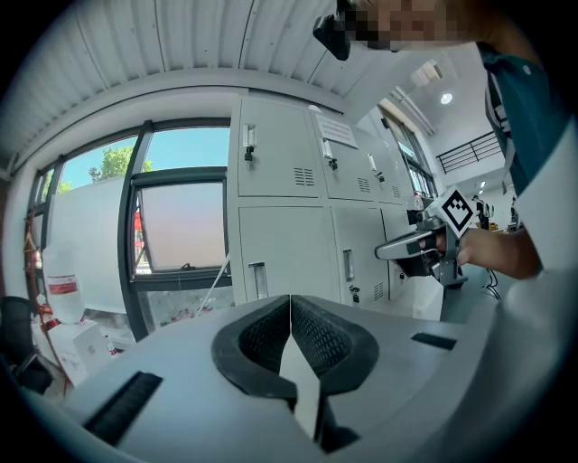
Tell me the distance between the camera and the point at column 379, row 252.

Depth: 22 cm.

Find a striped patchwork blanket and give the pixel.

I can't spot any striped patchwork blanket.

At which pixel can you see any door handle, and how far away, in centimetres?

column 258, row 278, 34 cm

